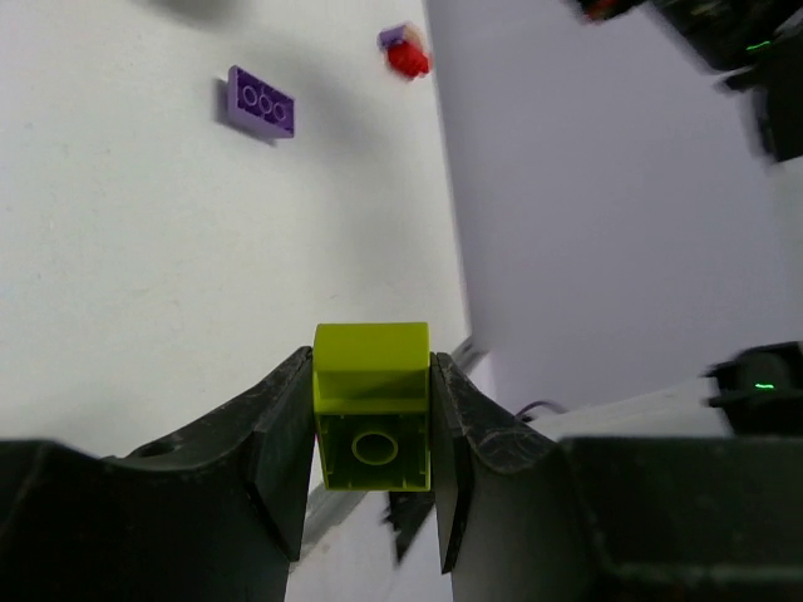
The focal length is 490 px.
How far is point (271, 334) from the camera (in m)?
0.395
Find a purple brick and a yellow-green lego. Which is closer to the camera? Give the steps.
Purple brick: at (260, 109), depth ≈ 36.1 cm
Yellow-green lego: at (369, 366), depth ≈ 13.0 cm
Comparison: 13.0 < 36.1
Answer: yellow-green lego
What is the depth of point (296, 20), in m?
0.437
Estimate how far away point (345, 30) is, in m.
0.507
